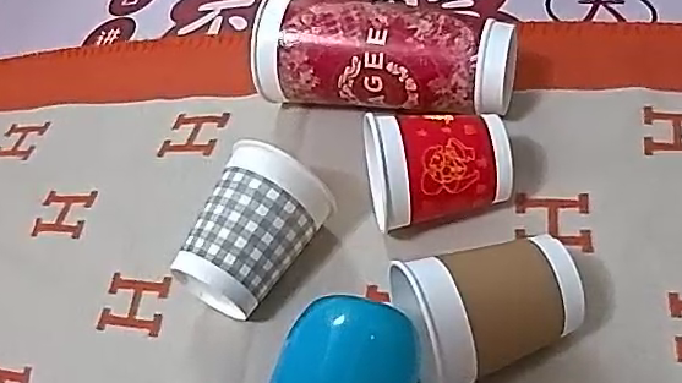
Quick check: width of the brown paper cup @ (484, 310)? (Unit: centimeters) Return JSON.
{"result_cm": 5.8}
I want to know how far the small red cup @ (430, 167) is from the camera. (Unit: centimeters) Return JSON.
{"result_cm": 41.4}
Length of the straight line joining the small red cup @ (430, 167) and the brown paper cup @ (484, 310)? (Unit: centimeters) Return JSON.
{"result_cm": 10.1}
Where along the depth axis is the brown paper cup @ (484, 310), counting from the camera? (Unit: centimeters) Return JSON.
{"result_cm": 34.6}
